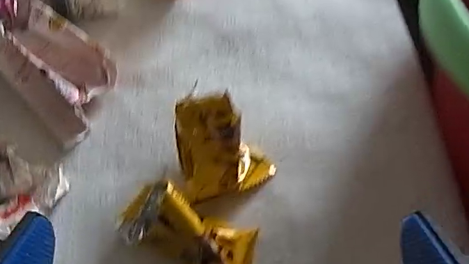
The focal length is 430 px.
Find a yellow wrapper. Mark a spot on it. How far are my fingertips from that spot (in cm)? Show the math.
Where the fingertips would meet: pixel (231, 212), depth ≈ 12.9 cm
Yellow wrapper: pixel (217, 164), depth ≈ 20.8 cm
Ahead = object depth − fingertip depth = 20.8 − 12.9 = 7.9 cm
Right of the fingertips ≈ -0.6 cm
Down from the fingertips ≈ -0.2 cm
Straight-line distance = √(ahead² + right² + down²) = √(7.9² + (-0.6)² + (-0.2)²) = 7.9 cm
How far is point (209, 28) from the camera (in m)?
0.285
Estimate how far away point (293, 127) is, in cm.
24.1
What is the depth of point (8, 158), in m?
0.223
